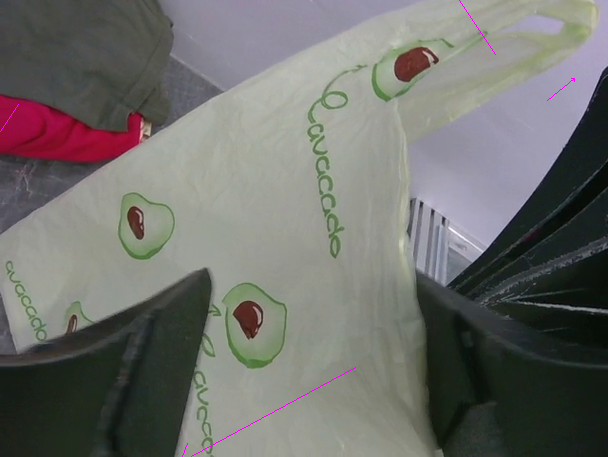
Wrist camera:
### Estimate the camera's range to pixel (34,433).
56 millimeters

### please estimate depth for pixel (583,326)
145 millimeters

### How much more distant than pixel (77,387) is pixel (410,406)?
52 millimeters

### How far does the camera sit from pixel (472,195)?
649 millimeters

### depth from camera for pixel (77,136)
374 millimeters

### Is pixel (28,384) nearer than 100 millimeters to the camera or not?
Yes

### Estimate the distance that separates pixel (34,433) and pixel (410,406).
96 millimeters

